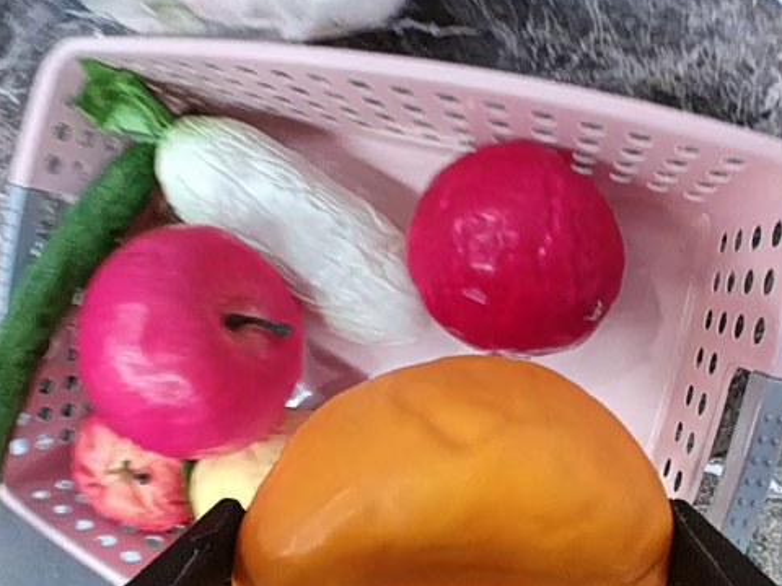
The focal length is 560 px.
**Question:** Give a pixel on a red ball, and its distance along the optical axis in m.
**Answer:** x=514, y=246, 0.158 m

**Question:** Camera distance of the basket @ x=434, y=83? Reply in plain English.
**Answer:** It's roughly 0.158 m from the lens.

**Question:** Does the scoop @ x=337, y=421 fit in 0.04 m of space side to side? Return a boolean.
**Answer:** There isn't a scoop in this view.

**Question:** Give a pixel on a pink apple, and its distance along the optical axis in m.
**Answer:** x=189, y=344, 0.140 m

